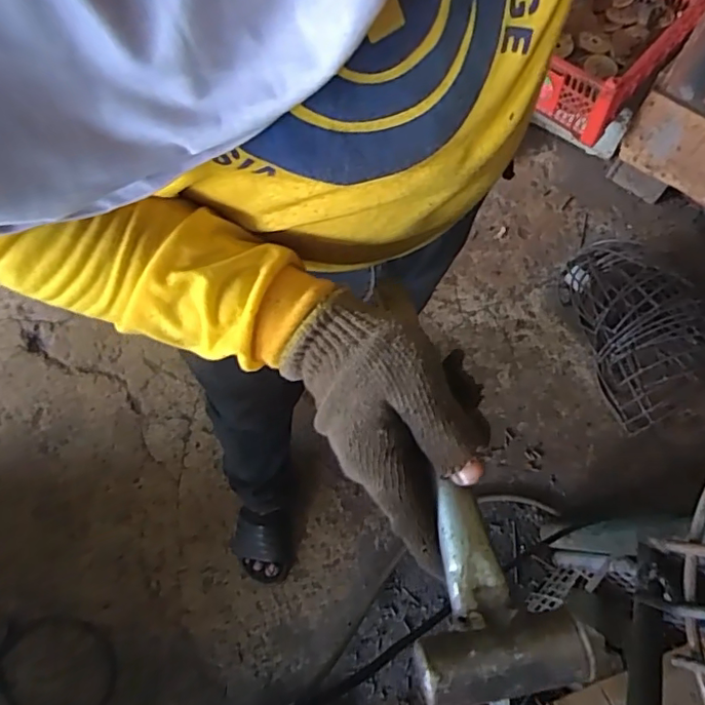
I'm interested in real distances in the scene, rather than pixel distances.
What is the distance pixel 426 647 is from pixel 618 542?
623mm

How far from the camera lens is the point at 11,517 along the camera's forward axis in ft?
3.67

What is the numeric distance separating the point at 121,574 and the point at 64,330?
55.9cm

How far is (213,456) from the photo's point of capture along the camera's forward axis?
3.858ft

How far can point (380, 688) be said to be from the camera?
101.5 centimetres

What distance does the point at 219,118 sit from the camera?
0.760ft

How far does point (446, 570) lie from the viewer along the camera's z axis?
10.42 inches

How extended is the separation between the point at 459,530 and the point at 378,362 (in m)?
0.09

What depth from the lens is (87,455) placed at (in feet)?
3.90

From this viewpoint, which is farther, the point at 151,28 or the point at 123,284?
the point at 123,284

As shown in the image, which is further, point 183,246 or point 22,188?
point 183,246

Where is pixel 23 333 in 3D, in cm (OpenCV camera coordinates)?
(-72.5, -4.1, 127.4)

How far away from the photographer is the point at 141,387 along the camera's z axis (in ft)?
4.05

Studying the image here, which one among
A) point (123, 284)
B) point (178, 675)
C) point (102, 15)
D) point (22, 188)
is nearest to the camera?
point (102, 15)

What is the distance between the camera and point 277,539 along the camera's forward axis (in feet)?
3.52

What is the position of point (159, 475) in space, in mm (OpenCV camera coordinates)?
(-396, 254, 1173)

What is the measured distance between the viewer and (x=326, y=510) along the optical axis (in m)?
1.12

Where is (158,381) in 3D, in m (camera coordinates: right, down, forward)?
(-0.416, 0.063, 1.235)

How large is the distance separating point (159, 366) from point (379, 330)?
41.01 inches

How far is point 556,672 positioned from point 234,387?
1.701 ft

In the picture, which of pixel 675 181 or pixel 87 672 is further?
pixel 675 181

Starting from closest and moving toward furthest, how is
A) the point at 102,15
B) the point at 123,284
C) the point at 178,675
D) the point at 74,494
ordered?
the point at 102,15 → the point at 123,284 → the point at 178,675 → the point at 74,494

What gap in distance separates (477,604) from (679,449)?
3.461 ft
